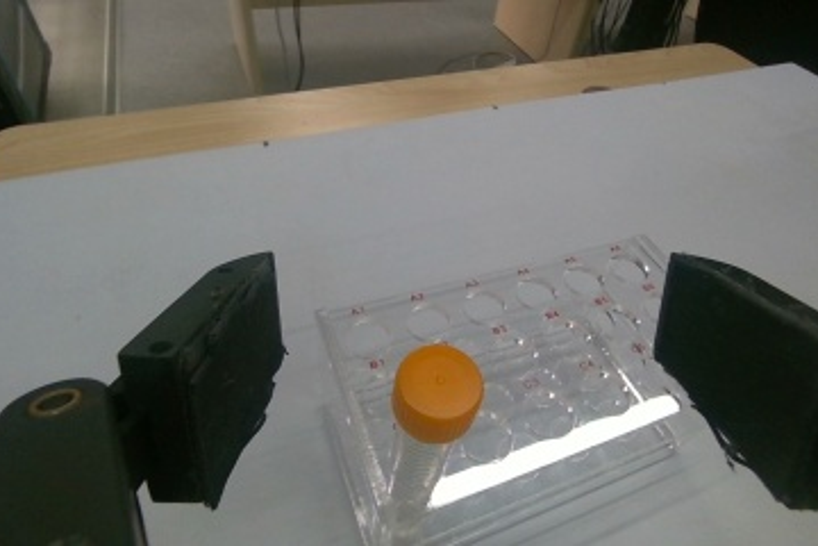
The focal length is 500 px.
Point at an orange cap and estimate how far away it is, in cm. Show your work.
Pixel: (439, 387)
Edges: (438, 346), (438, 442)
Span in the image = 442 − 346 = 96 px
Physical span ≈ 2.2 cm
Depth = focal length × physical span ÷ span in the image = 500 × 2.2 ÷ 96 = 11.5 cm
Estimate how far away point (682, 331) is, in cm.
9.6
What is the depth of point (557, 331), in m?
0.19
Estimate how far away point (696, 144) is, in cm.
42.6
